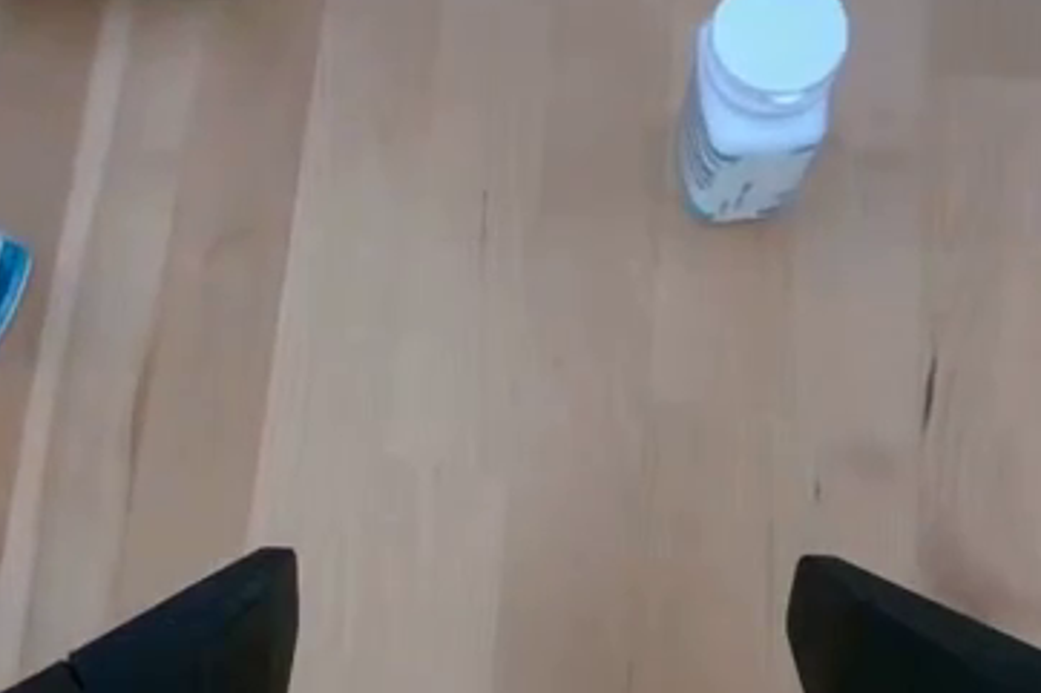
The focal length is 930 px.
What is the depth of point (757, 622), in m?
0.320
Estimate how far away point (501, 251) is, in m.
0.352
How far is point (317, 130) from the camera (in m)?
0.368
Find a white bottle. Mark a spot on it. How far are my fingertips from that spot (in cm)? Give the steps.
Where the fingertips would meet: pixel (549, 603), depth ≈ 11.0 cm
White bottle: pixel (777, 30), depth ≈ 26.8 cm
Forward = object depth - fingertip depth = 26.8 - 11.0 = 15.8 cm
Right of the fingertips ≈ 8.1 cm
Down from the fingertips ≈ -13.8 cm
Total distance = sqrt(forward^2 + right^2 + down^2) = sqrt(15.8^2 + 8.1^2 + (-13.8)^2) = 22.5 cm
